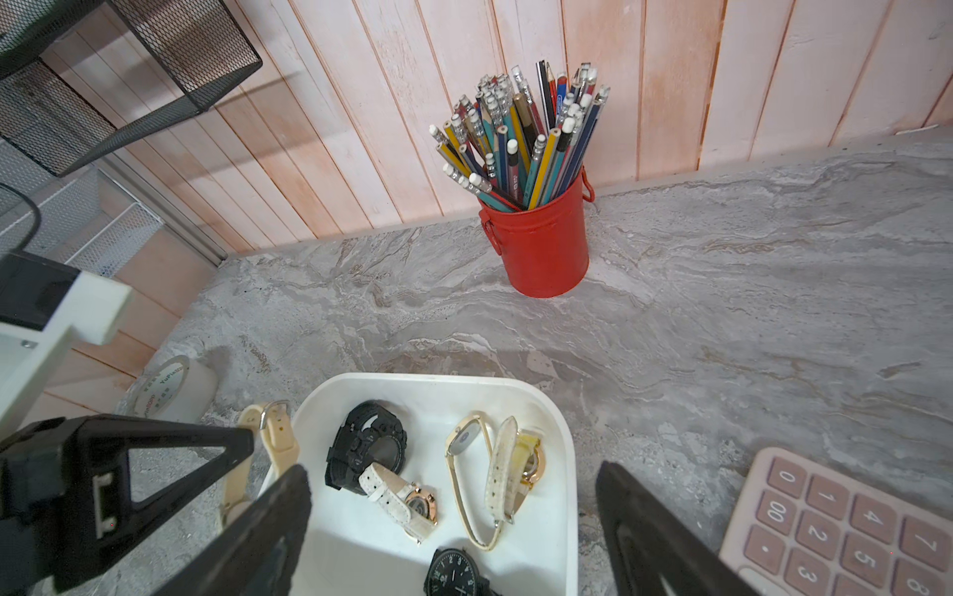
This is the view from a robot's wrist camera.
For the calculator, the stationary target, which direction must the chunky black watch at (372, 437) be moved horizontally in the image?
right
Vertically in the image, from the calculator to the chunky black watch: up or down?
up
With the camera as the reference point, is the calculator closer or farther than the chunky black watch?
closer
